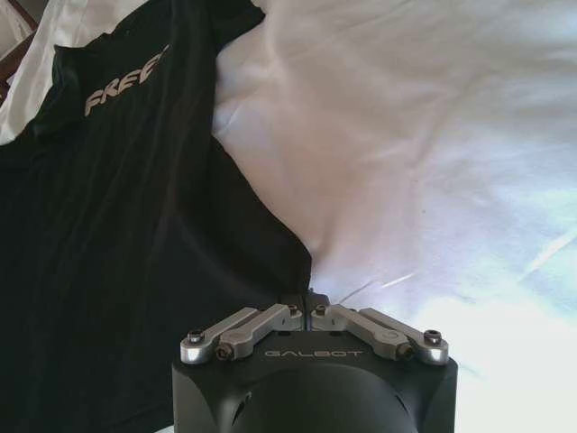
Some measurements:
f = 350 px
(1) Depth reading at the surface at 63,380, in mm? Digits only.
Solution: 297
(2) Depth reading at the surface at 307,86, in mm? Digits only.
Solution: 303
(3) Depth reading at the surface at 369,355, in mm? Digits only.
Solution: 122
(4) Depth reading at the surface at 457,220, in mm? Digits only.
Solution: 207
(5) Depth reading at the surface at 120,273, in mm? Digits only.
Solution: 317
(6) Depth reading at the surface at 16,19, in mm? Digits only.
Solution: 2494
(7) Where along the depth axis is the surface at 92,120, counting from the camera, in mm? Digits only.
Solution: 505
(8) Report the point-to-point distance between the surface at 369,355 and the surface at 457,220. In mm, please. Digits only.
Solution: 121
